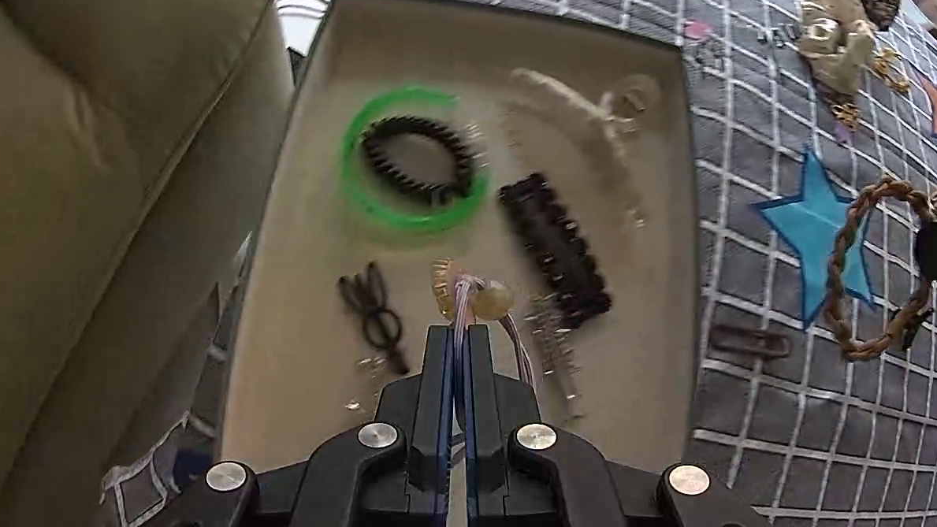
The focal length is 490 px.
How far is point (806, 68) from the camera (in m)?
0.321
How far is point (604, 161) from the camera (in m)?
0.256
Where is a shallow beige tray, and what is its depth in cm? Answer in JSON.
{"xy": [298, 346], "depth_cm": 22.3}
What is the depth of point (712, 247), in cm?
25.9
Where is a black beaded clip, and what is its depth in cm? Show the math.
Location: (543, 225)
Endpoints: (519, 181), (594, 316)
Size in the image = sqrt((594 - 519)^2 + (316 - 181)^2) = 154 px
Actual size: about 7.9 cm
Depth = focal length * actual size / size in the image = 490 * 7.9 / 154 = 25.1 cm
